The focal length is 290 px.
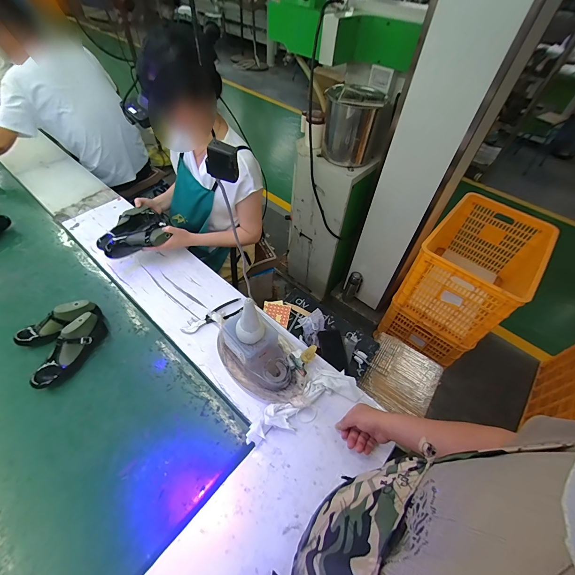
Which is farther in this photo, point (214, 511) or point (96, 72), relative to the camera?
point (96, 72)

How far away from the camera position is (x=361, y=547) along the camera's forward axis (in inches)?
10.42

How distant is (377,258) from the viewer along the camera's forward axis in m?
1.597

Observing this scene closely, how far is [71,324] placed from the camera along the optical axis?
791 mm

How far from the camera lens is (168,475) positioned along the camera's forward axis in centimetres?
66.1

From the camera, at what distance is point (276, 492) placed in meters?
0.609

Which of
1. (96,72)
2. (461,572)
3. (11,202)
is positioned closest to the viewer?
(461,572)

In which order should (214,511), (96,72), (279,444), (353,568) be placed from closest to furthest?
(353,568) → (214,511) → (279,444) → (96,72)

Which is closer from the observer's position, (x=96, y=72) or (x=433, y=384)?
(x=433, y=384)

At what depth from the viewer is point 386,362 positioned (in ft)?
3.256

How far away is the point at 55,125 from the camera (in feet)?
4.349

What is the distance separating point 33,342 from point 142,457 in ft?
1.571

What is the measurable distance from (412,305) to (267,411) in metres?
0.962

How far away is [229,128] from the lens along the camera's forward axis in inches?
35.94

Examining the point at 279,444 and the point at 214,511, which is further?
the point at 279,444

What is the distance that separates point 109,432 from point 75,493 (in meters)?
0.124

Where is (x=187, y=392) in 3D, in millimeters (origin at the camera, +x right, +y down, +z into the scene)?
(-273, 284, 778)

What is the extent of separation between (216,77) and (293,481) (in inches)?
41.63

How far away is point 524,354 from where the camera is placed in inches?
65.54

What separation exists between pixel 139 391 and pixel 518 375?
2.010 m

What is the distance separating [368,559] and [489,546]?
104mm

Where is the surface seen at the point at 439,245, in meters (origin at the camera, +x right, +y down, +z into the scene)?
(0.910, -0.248, 1.710)

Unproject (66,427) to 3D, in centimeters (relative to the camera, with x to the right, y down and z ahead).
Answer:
(-55.2, 34.9, 71.4)
